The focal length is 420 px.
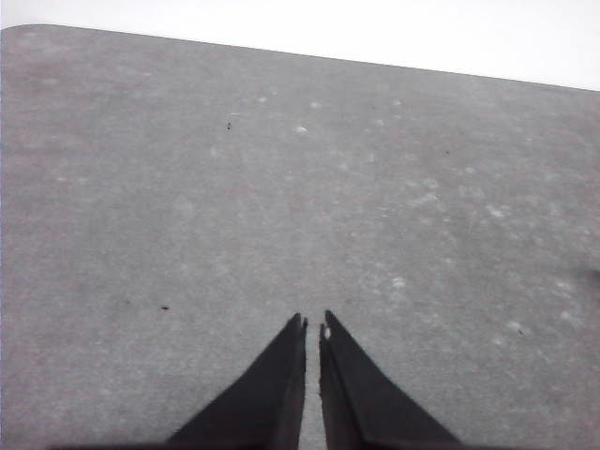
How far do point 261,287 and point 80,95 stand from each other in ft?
1.123

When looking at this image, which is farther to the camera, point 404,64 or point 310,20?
point 404,64

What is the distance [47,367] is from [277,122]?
339 mm

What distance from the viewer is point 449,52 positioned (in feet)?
2.298

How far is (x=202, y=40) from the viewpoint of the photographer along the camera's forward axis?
0.678m

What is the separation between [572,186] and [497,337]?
0.260 meters

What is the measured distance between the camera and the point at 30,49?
0.561 m

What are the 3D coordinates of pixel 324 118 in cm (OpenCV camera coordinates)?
(1.5, -12.6, 50.6)

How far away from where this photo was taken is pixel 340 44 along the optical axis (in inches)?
27.05

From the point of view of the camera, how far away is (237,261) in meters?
0.294

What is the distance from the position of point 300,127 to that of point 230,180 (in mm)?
140

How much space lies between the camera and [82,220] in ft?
1.007

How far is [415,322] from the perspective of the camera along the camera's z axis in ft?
0.891

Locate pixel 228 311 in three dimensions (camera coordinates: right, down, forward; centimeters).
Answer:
(-5.1, 5.3, 25.9)

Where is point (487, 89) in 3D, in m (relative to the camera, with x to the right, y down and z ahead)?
(0.273, -0.211, 0.670)

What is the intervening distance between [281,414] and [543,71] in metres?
0.814

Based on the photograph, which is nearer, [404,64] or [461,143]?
[461,143]

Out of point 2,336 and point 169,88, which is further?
point 169,88

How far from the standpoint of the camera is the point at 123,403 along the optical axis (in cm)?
20.6

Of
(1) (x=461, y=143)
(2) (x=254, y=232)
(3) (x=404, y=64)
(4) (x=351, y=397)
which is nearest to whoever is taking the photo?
(4) (x=351, y=397)

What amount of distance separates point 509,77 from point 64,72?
672 millimetres

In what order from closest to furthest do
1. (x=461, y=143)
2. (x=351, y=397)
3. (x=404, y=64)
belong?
(x=351, y=397), (x=461, y=143), (x=404, y=64)

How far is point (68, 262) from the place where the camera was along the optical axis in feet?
0.896
